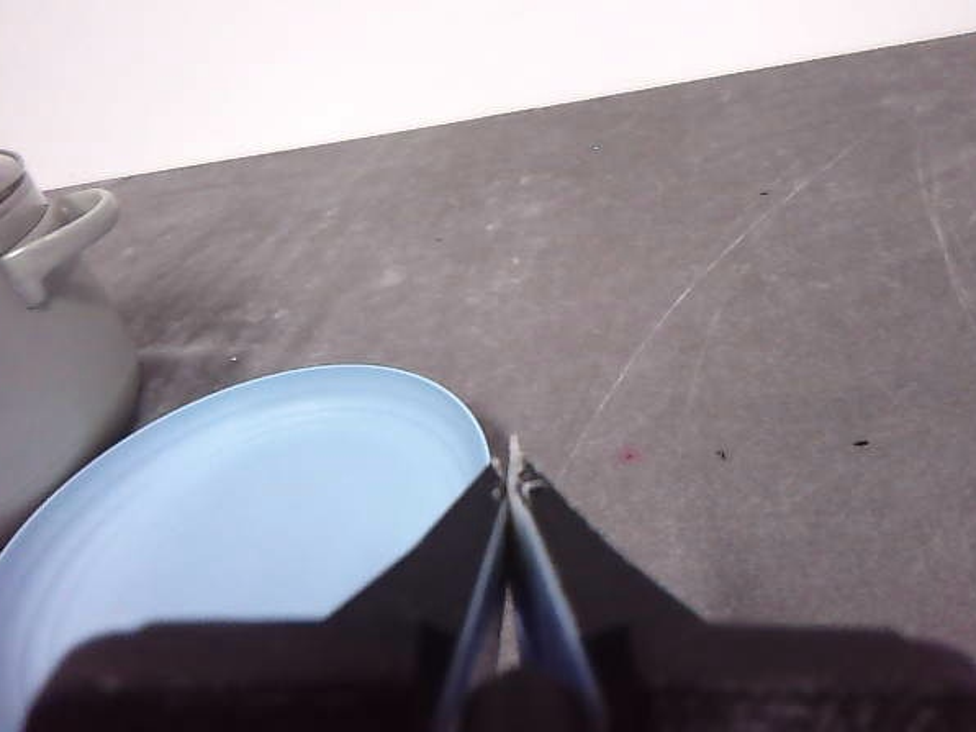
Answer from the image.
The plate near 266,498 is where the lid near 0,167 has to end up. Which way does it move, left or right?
right
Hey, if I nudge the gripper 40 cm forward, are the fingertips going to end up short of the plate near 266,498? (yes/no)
no
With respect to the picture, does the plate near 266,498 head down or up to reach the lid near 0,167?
up
